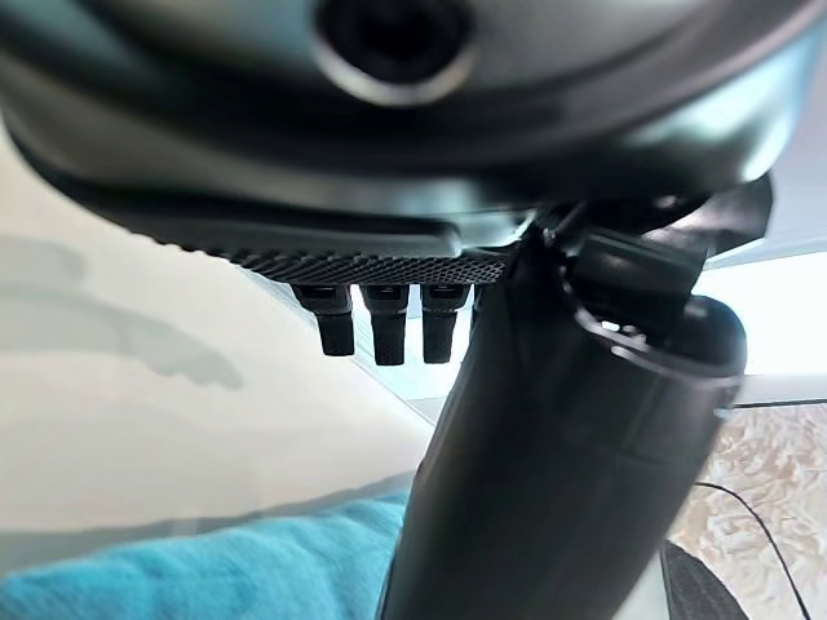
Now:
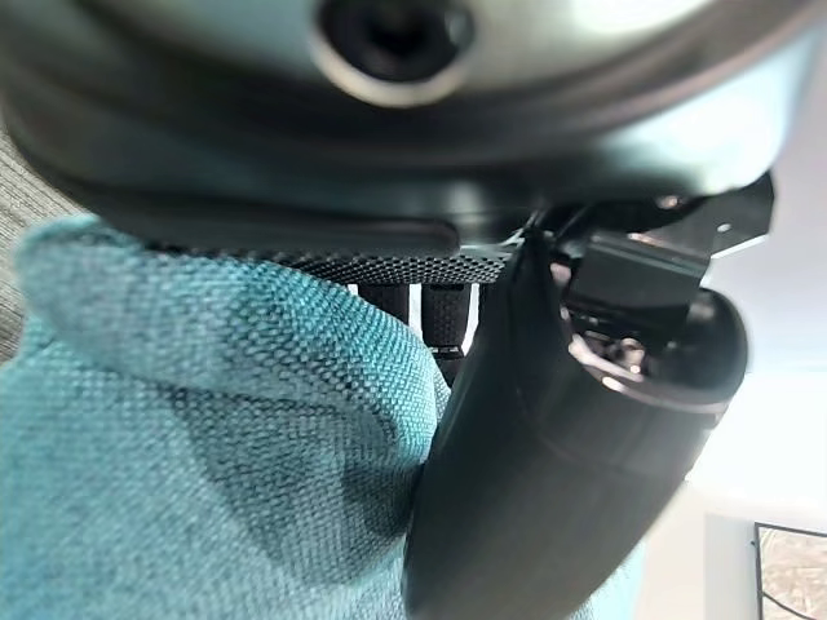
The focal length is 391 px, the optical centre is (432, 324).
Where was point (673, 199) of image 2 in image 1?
on the gripper
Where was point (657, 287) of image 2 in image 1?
moved
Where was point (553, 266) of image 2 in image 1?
moved
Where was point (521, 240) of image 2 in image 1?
on the gripper
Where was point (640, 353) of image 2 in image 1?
on the gripper
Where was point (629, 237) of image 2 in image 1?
moved
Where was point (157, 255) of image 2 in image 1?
moved
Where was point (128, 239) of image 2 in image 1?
moved
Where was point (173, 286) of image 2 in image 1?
moved
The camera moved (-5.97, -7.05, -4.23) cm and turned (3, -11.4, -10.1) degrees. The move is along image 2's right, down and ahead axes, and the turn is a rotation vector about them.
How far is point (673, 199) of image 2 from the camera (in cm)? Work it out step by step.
Match in image 1: it moves with the camera, so can't triangulate
Estimated depth: about 5.8 cm
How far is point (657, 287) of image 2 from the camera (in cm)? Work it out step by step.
Match in image 1: it moved, so can't triangulate
Estimated depth: about 6.1 cm
